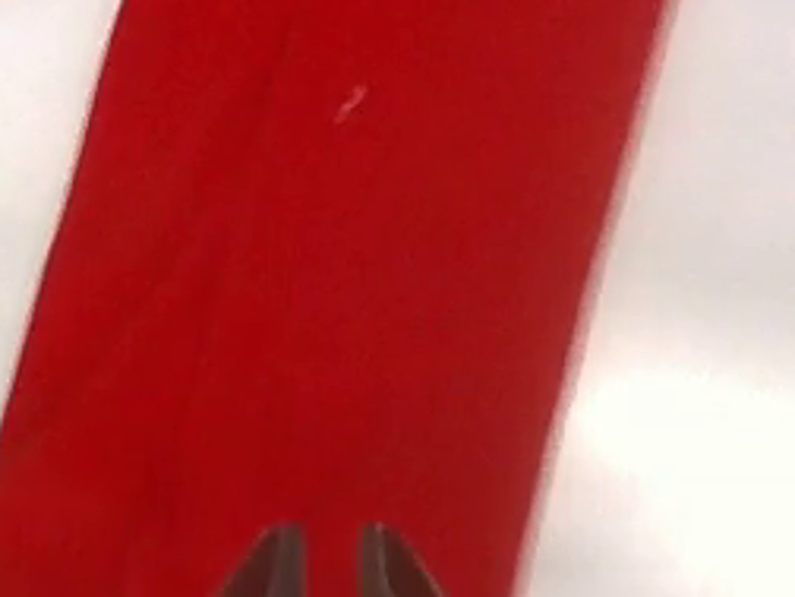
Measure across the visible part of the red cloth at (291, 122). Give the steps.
Actual span ~ 17.5 cm
Edge pixels: (106, 71), (607, 211)
Span in the image = sqrt((607 - 106)**2 + (211 - 71)**2) = 520 px
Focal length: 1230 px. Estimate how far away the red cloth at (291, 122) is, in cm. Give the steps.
Depth = focal length * actual span / span in the image = 1230 * 17.5 / 520 = 41.4 cm
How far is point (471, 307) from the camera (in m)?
0.391
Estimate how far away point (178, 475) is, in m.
0.403
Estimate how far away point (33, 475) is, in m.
0.414
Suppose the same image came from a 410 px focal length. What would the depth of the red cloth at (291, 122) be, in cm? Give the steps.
Depth = focal length * actual span / span in the image = 410 * 17.5 / 520 = 13.8 cm
